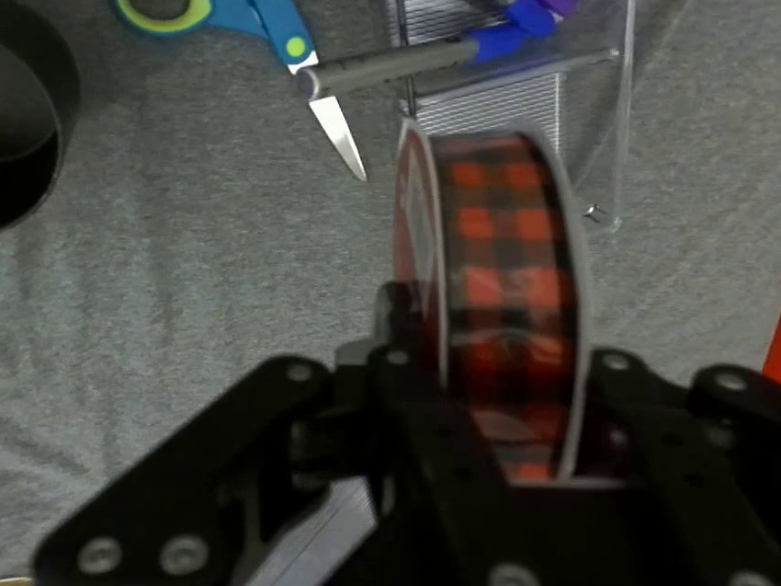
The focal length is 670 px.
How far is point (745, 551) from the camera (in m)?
0.074
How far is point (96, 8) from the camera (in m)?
0.335
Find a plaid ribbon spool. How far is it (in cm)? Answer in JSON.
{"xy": [500, 281], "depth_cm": 13.6}
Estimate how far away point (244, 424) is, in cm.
10.4
